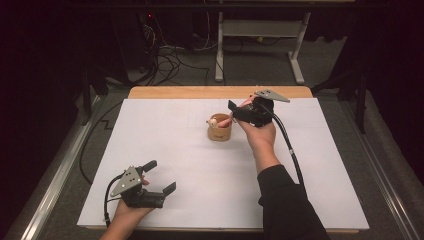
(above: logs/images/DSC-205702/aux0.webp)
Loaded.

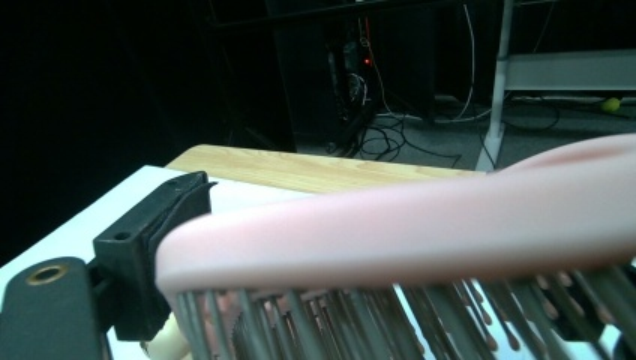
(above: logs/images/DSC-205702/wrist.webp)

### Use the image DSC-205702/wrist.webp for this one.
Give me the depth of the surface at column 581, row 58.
1.20 meters

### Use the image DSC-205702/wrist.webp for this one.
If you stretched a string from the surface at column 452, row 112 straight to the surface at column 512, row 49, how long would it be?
0.40 meters

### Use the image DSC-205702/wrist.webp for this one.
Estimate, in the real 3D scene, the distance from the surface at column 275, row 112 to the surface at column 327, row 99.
0.23 meters

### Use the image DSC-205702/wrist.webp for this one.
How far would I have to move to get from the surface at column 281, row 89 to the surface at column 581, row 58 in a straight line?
1.13 meters

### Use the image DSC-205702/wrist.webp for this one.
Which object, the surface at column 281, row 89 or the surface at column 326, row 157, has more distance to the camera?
the surface at column 281, row 89

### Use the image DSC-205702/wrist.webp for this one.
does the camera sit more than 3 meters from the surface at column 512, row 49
no

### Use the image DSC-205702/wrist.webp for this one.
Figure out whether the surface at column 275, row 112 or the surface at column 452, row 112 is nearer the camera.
the surface at column 275, row 112

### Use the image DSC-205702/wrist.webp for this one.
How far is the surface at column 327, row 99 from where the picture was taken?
1.41 meters

